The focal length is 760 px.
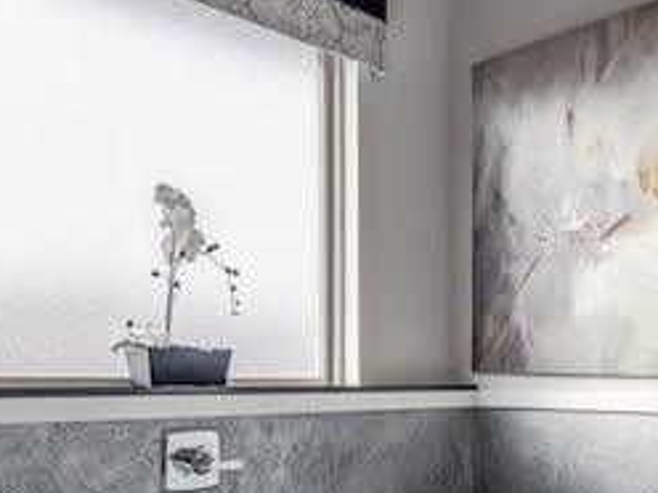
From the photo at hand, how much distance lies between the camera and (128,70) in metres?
2.26

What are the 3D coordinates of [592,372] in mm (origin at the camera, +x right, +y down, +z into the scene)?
(797, 376, 2172)

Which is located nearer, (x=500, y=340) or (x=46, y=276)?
(x=46, y=276)

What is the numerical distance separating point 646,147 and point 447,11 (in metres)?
1.04

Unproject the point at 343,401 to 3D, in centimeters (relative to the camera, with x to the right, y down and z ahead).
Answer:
(5, 47, 228)

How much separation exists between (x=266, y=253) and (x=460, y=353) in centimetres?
78

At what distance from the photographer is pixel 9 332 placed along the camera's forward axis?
197 centimetres

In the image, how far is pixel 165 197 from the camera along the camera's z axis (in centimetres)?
218

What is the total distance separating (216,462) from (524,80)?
5.06 feet

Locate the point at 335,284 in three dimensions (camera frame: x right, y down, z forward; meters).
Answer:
(0.04, 0.14, 2.57)

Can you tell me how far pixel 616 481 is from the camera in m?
2.06

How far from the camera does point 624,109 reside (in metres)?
2.20

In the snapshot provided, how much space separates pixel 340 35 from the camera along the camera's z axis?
2.53 m

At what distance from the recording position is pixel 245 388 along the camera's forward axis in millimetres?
2089

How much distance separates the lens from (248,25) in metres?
2.52

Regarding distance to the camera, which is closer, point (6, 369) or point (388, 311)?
point (6, 369)

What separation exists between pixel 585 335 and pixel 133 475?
1.32 m

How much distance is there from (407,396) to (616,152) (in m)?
0.99

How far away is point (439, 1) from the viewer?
9.41ft

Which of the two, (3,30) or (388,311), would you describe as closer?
(3,30)

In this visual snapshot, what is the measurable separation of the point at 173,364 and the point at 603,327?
1215 mm
